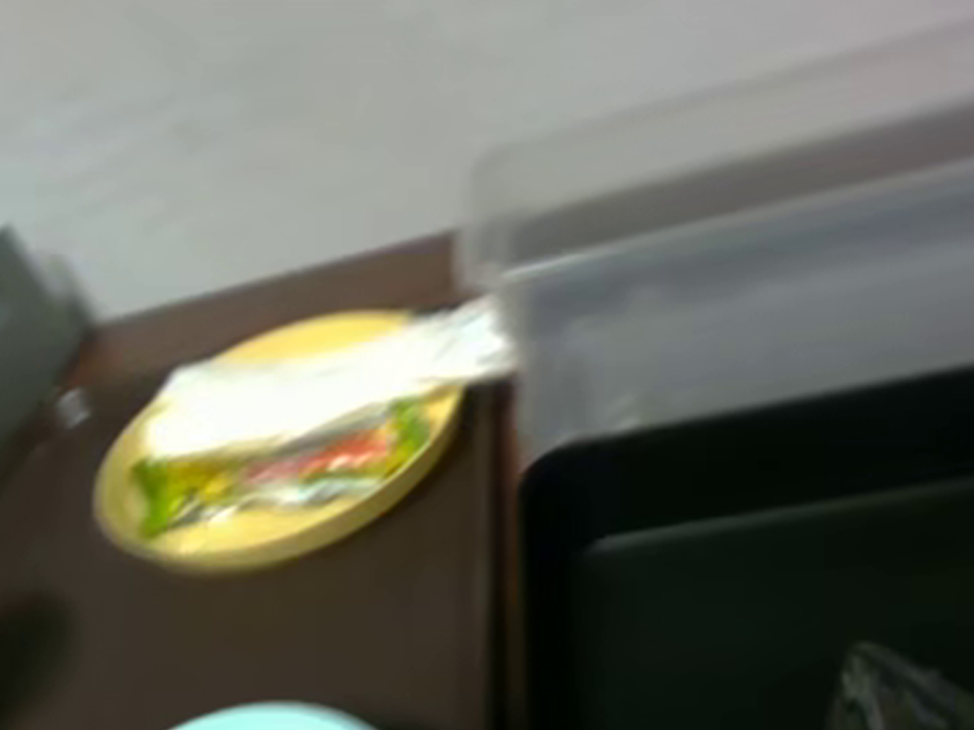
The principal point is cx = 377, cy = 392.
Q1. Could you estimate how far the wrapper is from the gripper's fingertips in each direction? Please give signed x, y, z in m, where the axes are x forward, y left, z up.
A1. (0.329, 0.039, 0.006)

